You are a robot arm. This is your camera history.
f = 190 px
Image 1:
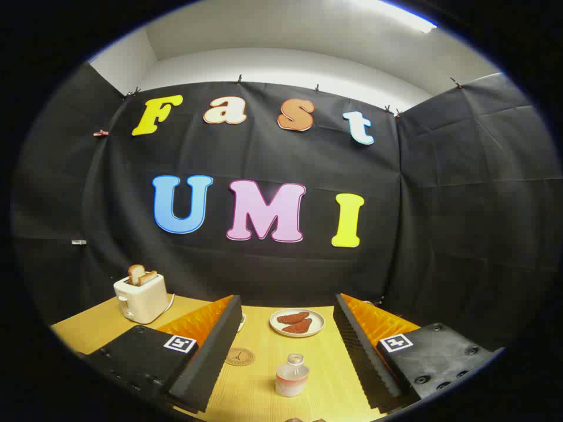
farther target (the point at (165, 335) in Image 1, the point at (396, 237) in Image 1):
the point at (396, 237) in Image 1
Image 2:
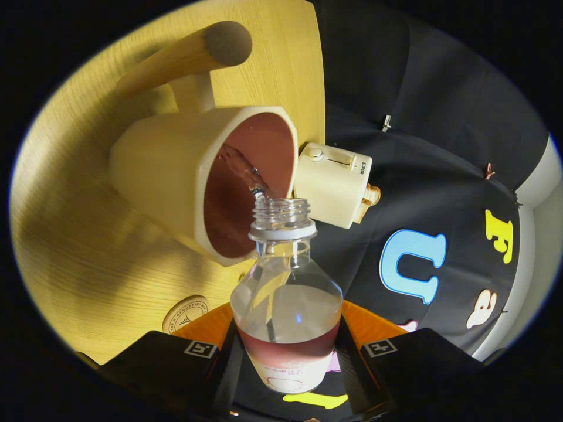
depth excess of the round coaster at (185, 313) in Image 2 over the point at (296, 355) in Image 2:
11.8 cm
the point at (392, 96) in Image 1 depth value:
102.5 cm
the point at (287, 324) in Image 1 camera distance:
56.6 cm
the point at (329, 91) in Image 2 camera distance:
85.6 cm
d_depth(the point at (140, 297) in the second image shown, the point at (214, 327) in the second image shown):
4.7 cm
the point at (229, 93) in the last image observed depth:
17.7 cm
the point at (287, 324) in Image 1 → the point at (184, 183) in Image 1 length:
81.2 cm
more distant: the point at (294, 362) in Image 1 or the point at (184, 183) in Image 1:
the point at (184, 183) in Image 1
